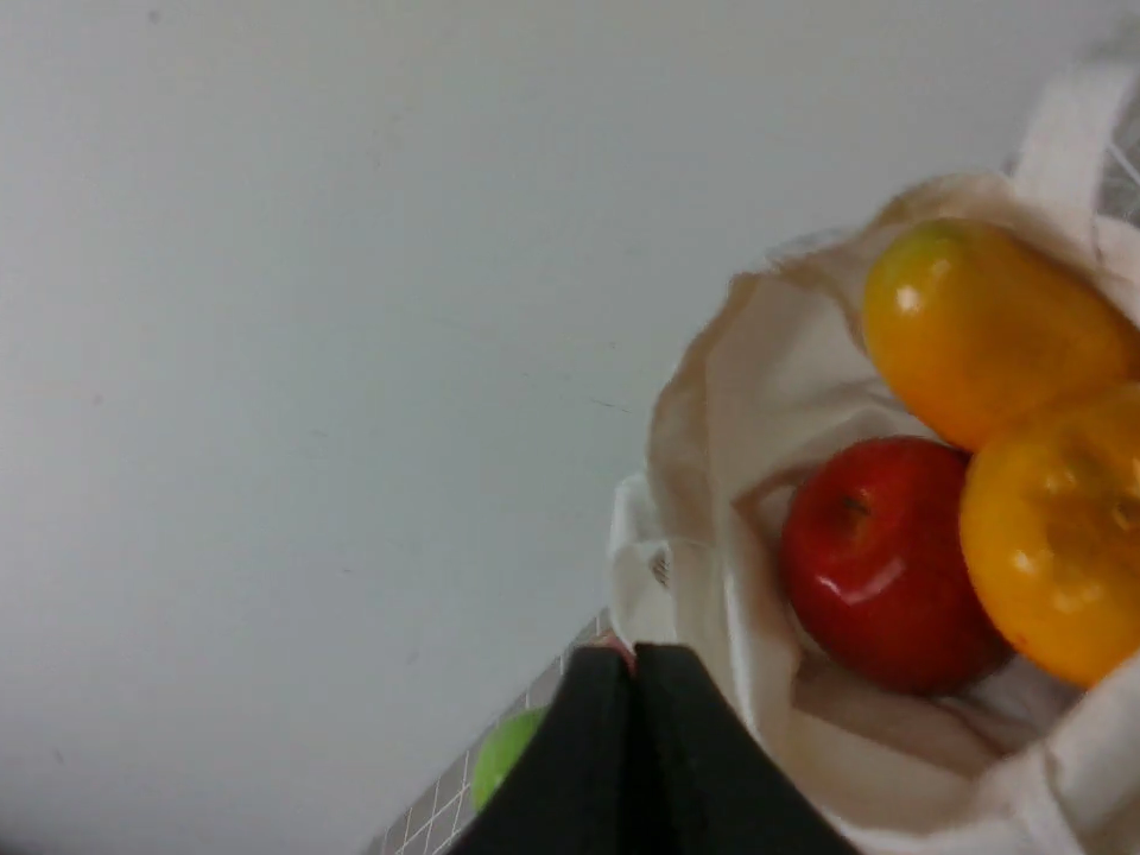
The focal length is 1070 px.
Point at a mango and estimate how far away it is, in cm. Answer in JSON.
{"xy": [990, 327], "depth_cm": 27.8}
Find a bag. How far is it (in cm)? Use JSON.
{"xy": [741, 392], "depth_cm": 35.5}
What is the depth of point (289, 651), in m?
0.719
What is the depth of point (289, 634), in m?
0.709
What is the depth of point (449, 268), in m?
0.542
